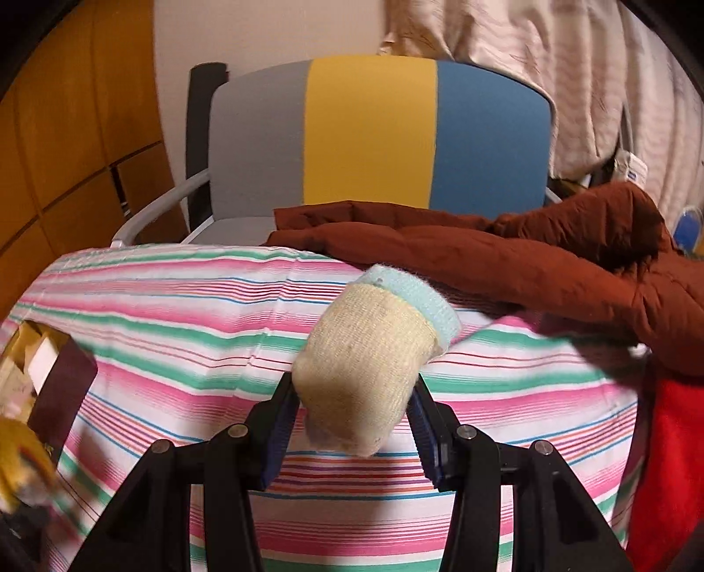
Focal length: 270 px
The spot at (131, 188) is how far from the camera? I need it in cm. -> ~81.8cm.
Work out whether the spot at (564, 207) or the spot at (564, 269) is the more distant one. -> The spot at (564, 207).
Is the spot at (118, 307) more remote from the camera than the spot at (467, 181)? -> Nope.
Which is closest to the camera between the spot at (154, 148) and the spot at (428, 122)? -> The spot at (428, 122).
If you measured straight from the spot at (154, 148) to the spot at (428, 122) with a ruler, what would you get? I need it in cm. -> ~122.8cm.
